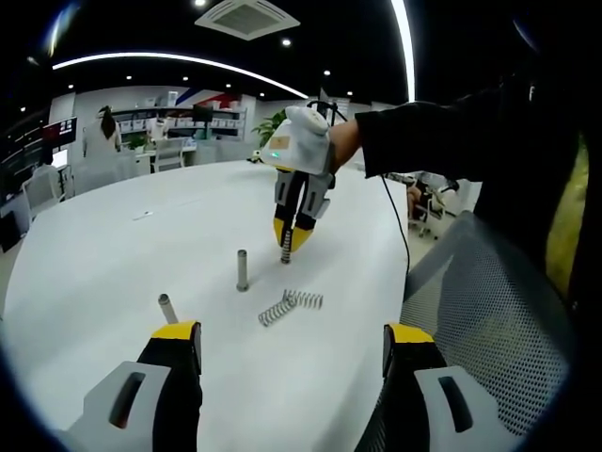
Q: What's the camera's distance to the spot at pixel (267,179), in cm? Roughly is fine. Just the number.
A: 89
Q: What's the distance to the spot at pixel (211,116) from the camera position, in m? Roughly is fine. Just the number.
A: 3.41
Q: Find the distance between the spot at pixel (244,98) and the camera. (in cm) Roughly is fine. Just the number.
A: 539
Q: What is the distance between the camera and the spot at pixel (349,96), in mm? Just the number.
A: 4487
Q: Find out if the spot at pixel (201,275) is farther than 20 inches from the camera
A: no
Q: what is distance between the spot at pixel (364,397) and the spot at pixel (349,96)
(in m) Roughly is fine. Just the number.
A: 6.07
